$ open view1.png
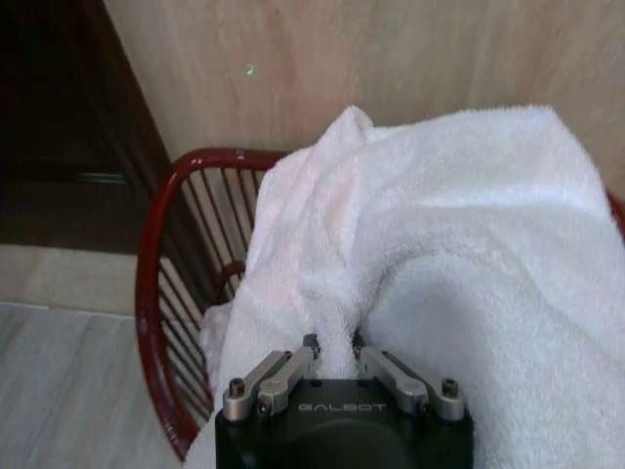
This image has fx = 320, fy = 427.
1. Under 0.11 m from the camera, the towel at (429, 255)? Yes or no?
No
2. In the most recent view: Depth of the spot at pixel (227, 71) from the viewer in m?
0.290
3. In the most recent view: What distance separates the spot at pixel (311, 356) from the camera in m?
0.165
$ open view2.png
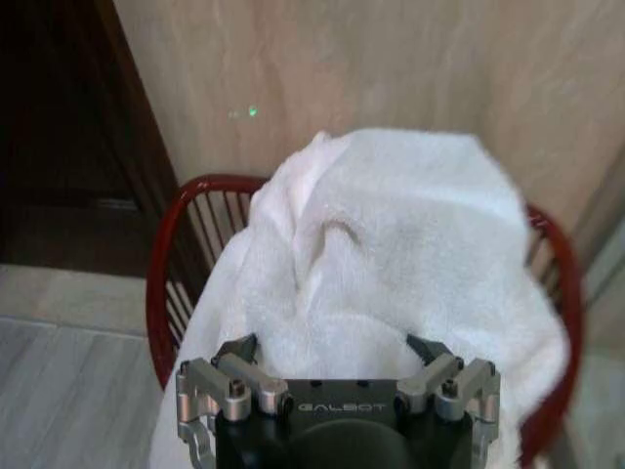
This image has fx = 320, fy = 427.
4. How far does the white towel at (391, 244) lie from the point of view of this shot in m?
0.192
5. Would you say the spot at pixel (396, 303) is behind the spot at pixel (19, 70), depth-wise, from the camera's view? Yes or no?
No
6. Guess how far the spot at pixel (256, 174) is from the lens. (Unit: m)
0.357
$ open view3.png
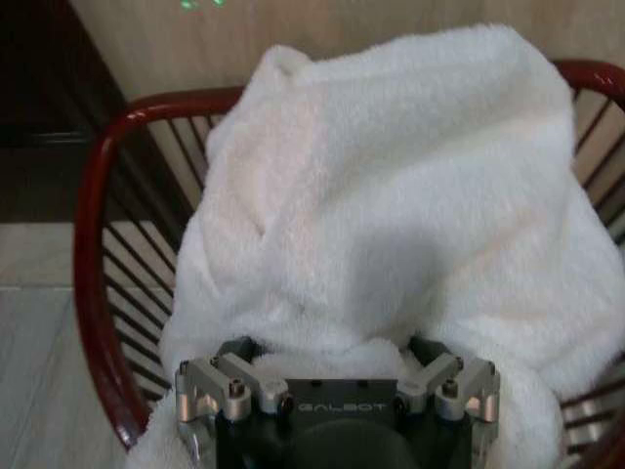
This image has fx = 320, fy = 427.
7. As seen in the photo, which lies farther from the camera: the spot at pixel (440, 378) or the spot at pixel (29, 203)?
spot at pixel (29, 203)
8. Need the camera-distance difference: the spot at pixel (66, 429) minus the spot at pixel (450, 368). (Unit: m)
0.308
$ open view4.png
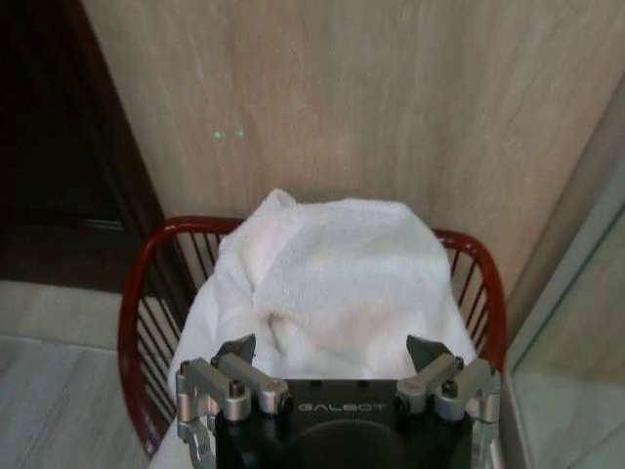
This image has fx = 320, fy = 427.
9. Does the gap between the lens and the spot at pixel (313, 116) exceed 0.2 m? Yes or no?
Yes
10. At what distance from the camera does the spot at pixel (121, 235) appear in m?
0.597
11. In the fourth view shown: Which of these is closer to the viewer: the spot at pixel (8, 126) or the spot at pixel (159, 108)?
spot at pixel (159, 108)
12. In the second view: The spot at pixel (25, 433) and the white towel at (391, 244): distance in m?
0.671
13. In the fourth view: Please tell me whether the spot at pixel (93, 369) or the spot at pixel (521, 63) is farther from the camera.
spot at pixel (93, 369)
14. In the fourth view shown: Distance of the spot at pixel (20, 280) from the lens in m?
0.734
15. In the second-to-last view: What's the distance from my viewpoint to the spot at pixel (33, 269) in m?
0.548
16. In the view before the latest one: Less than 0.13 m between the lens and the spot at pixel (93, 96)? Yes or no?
No
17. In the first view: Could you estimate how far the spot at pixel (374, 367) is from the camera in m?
0.150
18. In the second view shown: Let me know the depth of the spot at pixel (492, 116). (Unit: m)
0.265
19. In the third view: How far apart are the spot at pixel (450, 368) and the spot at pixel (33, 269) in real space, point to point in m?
0.693
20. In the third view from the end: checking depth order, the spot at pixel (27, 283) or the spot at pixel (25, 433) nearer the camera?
spot at pixel (25, 433)
